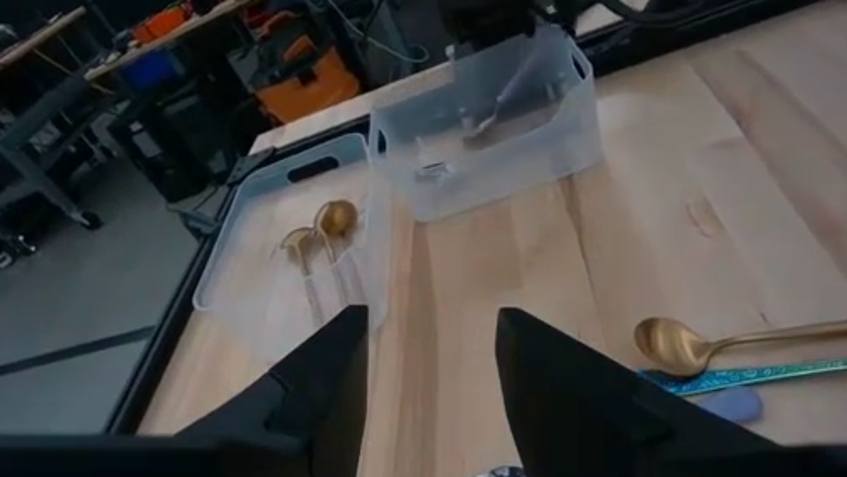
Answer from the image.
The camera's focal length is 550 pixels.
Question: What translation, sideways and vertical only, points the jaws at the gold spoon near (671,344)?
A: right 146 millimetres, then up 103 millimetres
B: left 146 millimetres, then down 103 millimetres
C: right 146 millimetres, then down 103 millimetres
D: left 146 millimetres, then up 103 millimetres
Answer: C

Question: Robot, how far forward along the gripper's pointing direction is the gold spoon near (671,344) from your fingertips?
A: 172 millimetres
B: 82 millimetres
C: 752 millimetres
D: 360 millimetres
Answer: A

